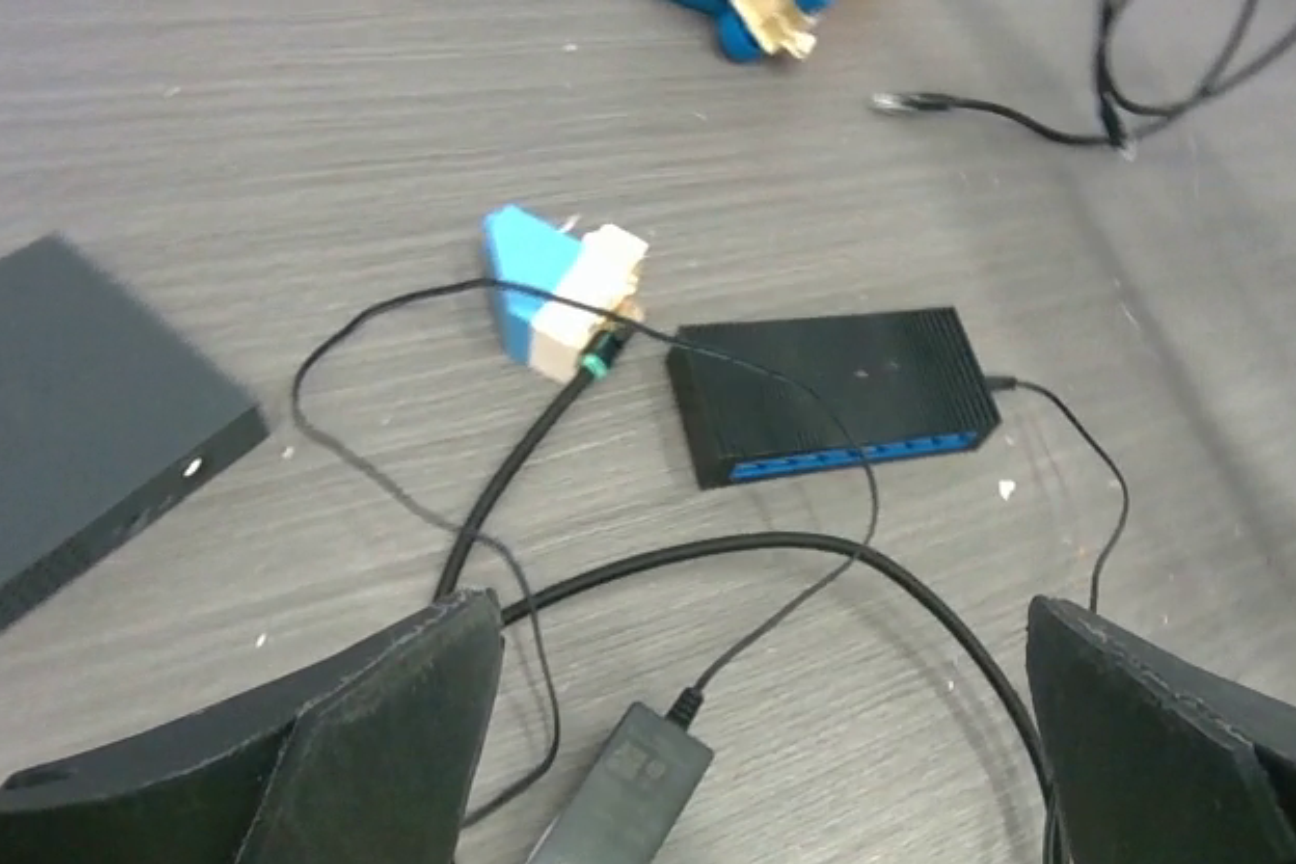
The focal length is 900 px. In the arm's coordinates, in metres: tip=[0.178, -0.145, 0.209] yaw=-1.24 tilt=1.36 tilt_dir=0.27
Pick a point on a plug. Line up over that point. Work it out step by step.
Plug: pixel (609, 831)
Where the gripper would land: (633, 779)
Error right in the picture ≈ -0.006 m
Error up in the picture ≈ -0.016 m
Picture right, in the arm's axes = (cos(yaw), sin(yaw)) = (cos(-1.24), sin(-1.24)) = (0.325, -0.946)
Picture up, in the arm's axes = (-sin(yaw), cos(yaw)) = (0.946, 0.325)
Move = error right * picture right + error up * picture up = -0.006 * (0.325, -0.946) + (-0.016) * (0.946, 0.325) = (-0.017, 0.000) m
Goal = tip + move = (0.178, -0.145) + (-0.017, 0.000) = (0.161, -0.145) m
Length of the move = sqrt((-0.017)^2 + 0.000^2) = 0.017 m
Lined up already (within 0.02 m)? 0.017 < 0.02, so yes
